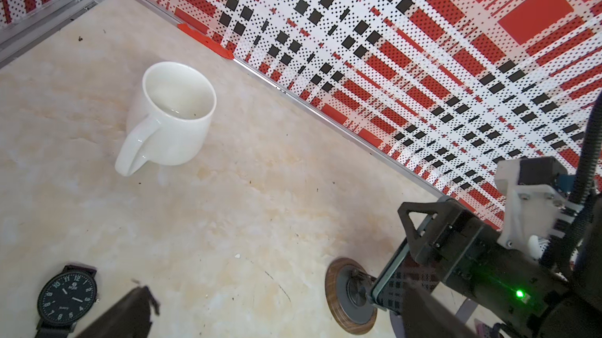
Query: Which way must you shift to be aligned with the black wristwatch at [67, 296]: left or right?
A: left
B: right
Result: A
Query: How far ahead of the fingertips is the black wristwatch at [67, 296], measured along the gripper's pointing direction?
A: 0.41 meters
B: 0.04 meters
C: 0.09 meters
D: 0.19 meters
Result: C
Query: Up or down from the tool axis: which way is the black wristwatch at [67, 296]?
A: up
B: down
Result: B
